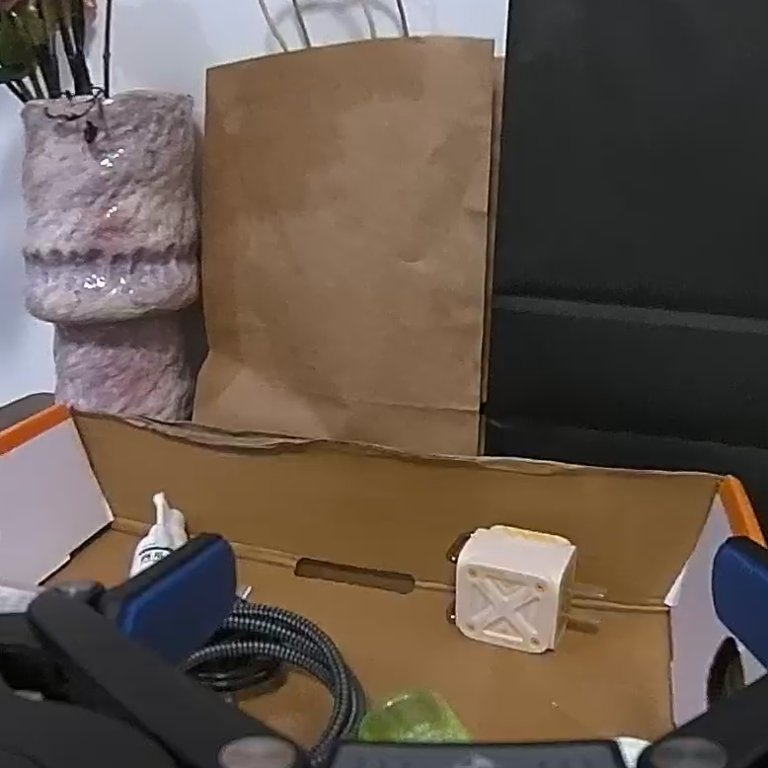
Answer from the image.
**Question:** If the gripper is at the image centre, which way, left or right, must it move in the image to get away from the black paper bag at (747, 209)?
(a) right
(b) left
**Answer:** (b) left

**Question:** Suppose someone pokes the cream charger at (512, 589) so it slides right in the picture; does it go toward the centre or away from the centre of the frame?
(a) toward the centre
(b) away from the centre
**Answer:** (b) away from the centre

